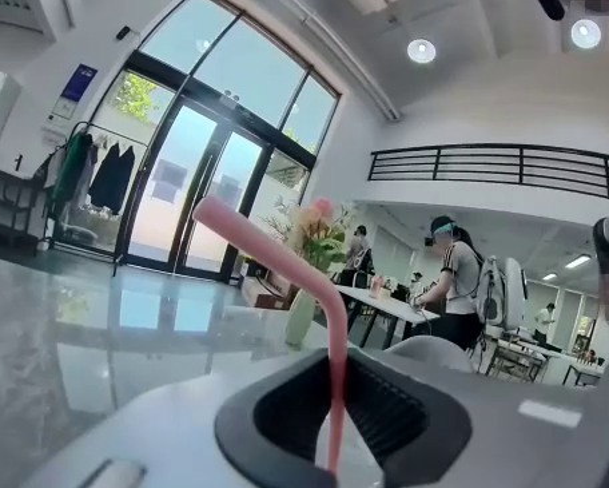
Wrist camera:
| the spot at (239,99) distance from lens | 2.85 meters |
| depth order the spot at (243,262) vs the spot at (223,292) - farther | The spot at (243,262) |
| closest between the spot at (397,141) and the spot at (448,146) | The spot at (448,146) |
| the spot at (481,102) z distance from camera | 2.67 meters |
